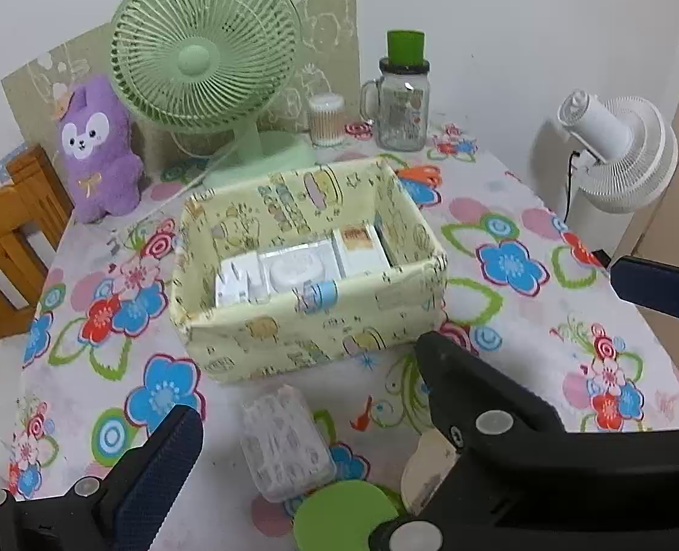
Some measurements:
Along the camera's viewing axis, point <338, 205> is 37.0 centimetres out.
Along the camera's viewing axis, point <554, 254> is 38.2 centimetres out.
Along the camera's viewing axis, the green rounded lid seen at <346, 543> is 20.3 centimetres out.
Along the camera's viewing axis, point <69, 401> is 29.2 centimetres out.
Along the camera's viewing axis, point <524, 207> is 44.6 centimetres out.
